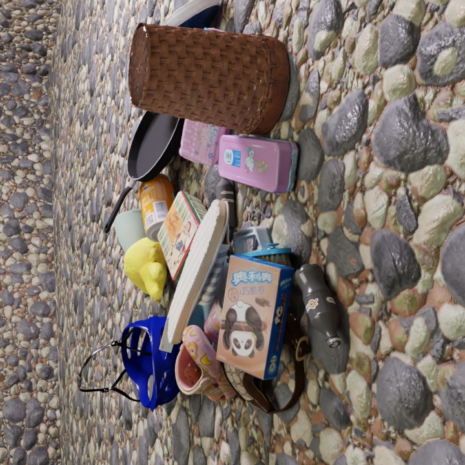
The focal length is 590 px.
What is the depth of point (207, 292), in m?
1.012
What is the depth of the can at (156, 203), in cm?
128.8
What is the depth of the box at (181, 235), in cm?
109.6
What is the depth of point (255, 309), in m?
0.782
